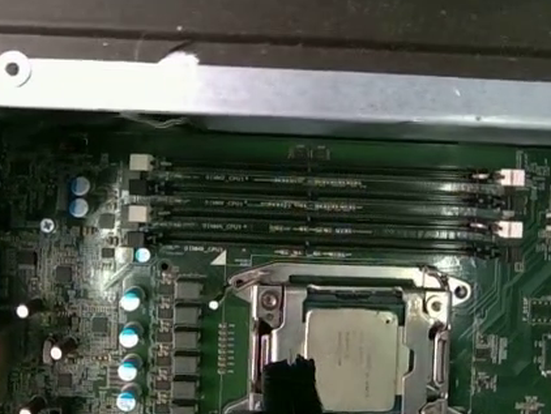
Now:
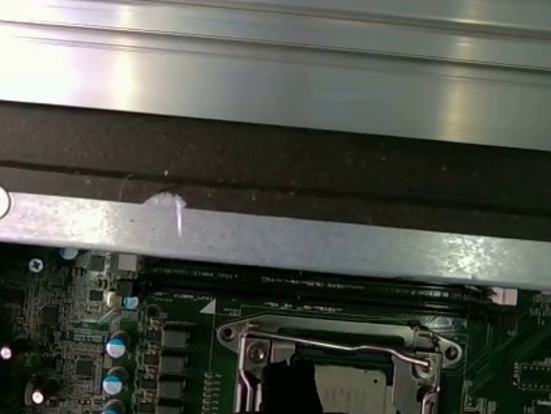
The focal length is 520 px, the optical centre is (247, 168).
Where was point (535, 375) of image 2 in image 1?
[544, 310]
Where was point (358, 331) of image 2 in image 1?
[368, 274]
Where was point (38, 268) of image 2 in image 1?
[49, 228]
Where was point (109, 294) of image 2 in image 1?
[120, 250]
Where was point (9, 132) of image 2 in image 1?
[27, 0]
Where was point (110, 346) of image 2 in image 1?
[124, 300]
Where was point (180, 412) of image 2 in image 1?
[197, 362]
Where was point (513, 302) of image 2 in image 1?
[519, 234]
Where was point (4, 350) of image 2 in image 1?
[21, 309]
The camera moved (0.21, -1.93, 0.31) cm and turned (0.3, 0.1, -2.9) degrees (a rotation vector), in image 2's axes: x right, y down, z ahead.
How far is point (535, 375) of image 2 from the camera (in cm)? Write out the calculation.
Match in image 1: (544, 310)
Lens distortion: small
Corrected for the turn = (544, 310) rotated by (-0.3, -0.1, 2.9) degrees = (536, 328)
Shift in y = 328 - 375 = -47 px
Pixels from centre = 328 - 168 = 160 px
Depth = (focal length * move down - pixels from centre * move ahead) / shift = (520 * (-1.93) - 160 * 0.31) / (-47) = (-1003.6 - 49.6) / (-47) = -1053.2 / (-47) = 22.4 cm
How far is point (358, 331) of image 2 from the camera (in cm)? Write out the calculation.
Match in image 1: (368, 274)
Lens distortion: small
Corrected for the turn = (368, 274) rotated by (-0.3, -0.1, 2.9) degrees = (362, 283)
Shift in y = 283 - 331 = -48 px
Pixels from centre = 283 - 168 = 115 px
Depth = (focal length * move down - pixels from centre * move ahead) / shift = (520 * (-1.93) - 115 * 0.31) / (-48) = (-1003.6 - 35.65) / (-48) = -1039.25 / (-48) = 21.7 cm
